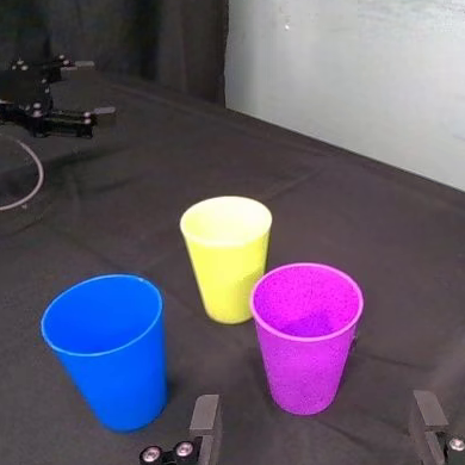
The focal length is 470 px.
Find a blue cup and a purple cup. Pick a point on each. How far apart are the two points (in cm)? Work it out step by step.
Blue cup: at (103, 328), depth ≈ 29.6 cm
Purple cup: at (307, 305), depth ≈ 30.9 cm
Difference across the image ≈ 13.0 cm
Depth difference = 30.9 − 29.6 = 1.3 cm
Distance = √(difference across the image² + depth difference²) = √(13.0² + 1.3²) = 13.1 cm
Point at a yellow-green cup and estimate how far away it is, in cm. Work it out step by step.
Pixel: (227, 228)
Edges: (225, 197), (225, 322)
Apparent size = 322 − 197 = 125 px
Actual size ≈ 9.6 cm
Distance = focal length × actual size ÷ apparent size = 470 × 9.6 ÷ 125 = 36.1 cm
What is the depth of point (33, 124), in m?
0.426
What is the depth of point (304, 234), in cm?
46.7
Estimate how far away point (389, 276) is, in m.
0.416
